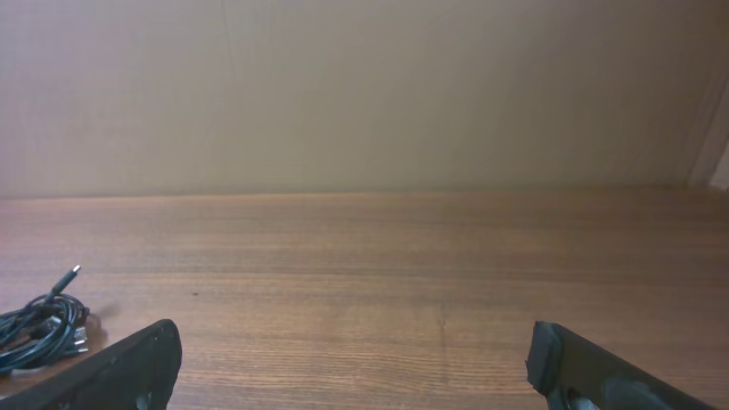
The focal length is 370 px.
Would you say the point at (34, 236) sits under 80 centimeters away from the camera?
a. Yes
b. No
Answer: a. Yes
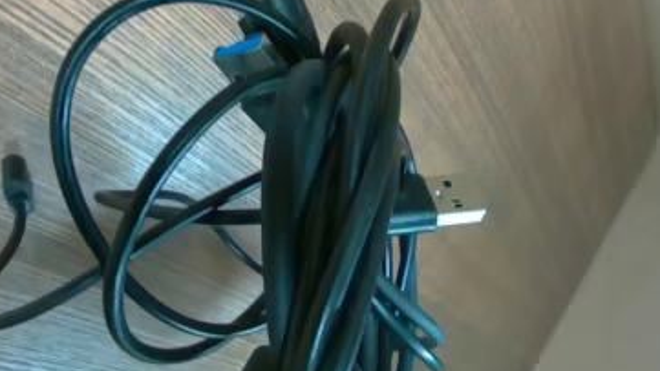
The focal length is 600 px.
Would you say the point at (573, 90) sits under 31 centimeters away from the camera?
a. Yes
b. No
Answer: b. No
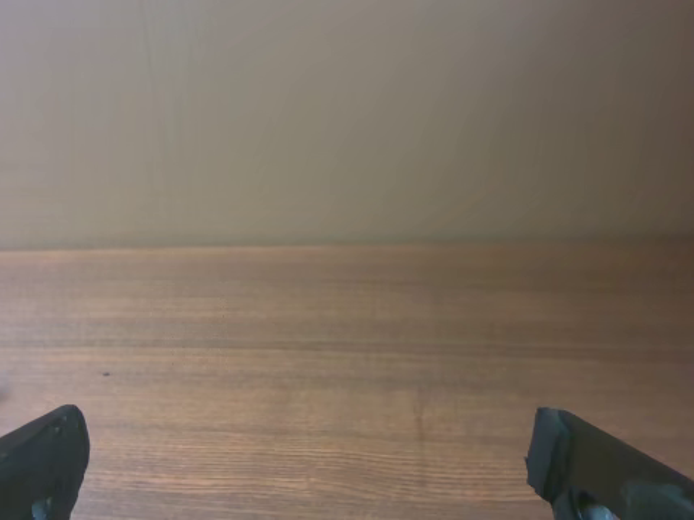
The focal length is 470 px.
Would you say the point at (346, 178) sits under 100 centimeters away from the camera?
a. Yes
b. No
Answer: a. Yes
